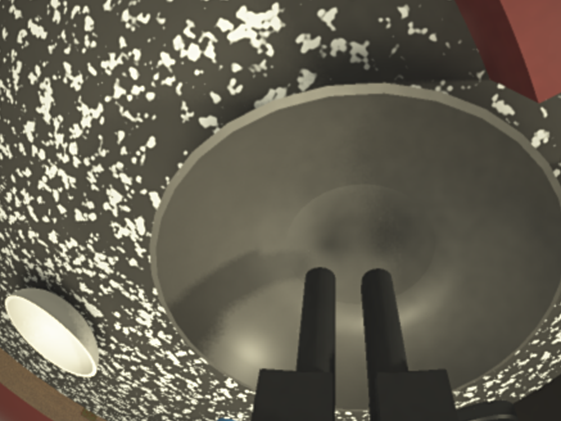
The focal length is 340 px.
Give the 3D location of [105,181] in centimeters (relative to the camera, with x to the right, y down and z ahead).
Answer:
(-10.1, -1.6, 18.1)

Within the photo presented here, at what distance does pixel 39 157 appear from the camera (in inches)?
7.16

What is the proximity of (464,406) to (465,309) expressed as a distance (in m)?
0.173

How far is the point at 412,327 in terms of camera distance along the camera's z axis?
18.6 centimetres

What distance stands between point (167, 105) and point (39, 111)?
93mm

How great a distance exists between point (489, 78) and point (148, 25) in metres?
0.154

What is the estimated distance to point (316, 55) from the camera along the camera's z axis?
0.428 ft

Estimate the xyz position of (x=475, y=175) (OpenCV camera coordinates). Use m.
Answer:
(0.081, -0.014, 0.126)

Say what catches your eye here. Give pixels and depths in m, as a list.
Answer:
- block (529,26): 0.073 m
- bowl (352,216): 0.162 m

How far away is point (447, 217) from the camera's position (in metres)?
0.153

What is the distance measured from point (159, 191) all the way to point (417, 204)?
0.435 feet

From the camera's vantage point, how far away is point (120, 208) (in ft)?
0.621

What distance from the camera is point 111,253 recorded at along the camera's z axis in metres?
0.211

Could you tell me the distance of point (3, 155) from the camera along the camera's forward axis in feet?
0.616

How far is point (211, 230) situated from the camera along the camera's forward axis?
15.6cm
